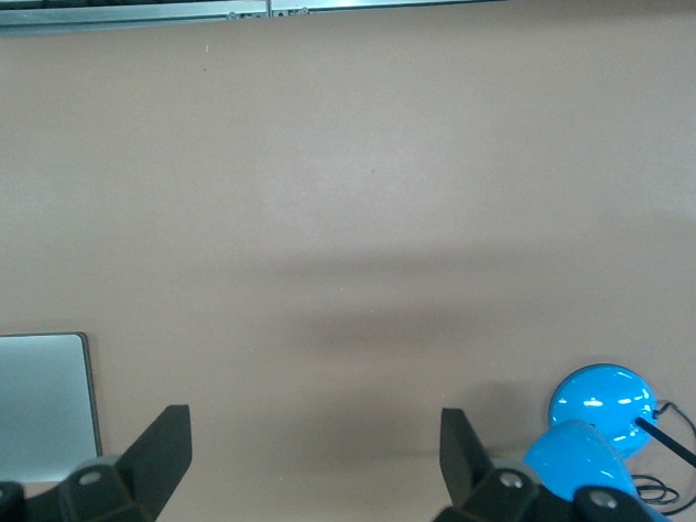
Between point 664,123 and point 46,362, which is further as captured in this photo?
point 46,362

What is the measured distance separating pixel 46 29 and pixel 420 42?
0.473 meters

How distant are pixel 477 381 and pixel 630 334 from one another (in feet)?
0.700

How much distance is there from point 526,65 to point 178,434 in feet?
1.858

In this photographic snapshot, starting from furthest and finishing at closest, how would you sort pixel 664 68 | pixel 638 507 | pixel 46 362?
pixel 46 362, pixel 664 68, pixel 638 507

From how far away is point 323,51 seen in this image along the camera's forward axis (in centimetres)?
53.3

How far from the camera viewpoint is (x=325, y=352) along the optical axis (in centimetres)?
57.9

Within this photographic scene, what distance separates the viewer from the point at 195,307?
576 mm

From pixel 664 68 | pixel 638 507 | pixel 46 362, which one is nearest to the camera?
pixel 638 507

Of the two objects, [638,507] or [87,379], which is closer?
[638,507]

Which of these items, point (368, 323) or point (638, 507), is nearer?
point (638, 507)

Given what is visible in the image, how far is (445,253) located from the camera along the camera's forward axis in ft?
1.835

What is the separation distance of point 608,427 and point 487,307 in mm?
226

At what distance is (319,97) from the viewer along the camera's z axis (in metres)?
0.540

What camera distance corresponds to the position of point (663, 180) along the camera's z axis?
0.541m

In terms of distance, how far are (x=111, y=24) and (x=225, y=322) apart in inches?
16.02

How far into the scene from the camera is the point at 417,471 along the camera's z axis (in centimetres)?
59.5

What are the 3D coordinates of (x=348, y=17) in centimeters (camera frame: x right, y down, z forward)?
(0.1, -30.4, 52.8)

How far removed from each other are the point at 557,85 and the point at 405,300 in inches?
13.08

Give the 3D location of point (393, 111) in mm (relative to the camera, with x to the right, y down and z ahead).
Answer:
(58, -189, 540)

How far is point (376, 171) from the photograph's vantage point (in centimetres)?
54.9

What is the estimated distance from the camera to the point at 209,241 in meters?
0.565

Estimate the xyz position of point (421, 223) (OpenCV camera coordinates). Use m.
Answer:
(0.095, -0.049, 0.555)
